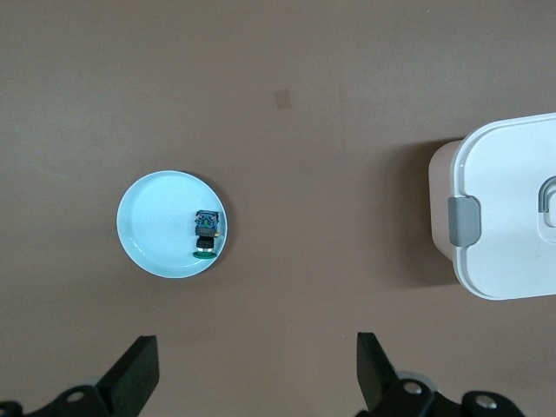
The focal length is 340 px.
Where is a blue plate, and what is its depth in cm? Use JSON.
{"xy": [159, 206], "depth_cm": 57.3}
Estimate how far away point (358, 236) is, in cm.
58.6
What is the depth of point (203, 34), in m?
0.529
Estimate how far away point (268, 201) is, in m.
0.575
